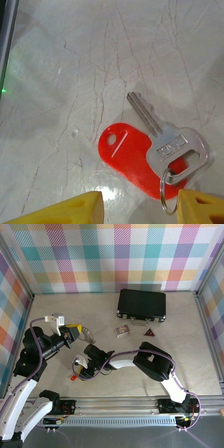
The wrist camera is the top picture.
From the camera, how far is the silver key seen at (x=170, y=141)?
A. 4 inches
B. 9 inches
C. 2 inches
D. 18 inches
A.
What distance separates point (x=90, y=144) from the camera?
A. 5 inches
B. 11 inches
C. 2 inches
A.
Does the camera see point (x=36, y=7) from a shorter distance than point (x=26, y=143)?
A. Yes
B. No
B.
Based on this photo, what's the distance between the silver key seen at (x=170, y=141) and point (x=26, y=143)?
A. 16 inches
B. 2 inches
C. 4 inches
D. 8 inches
C.
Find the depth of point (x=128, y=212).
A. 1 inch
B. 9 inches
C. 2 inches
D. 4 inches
D.
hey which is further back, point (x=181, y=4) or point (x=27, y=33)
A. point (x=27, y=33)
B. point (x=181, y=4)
A.
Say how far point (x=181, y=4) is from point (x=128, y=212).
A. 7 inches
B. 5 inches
B.
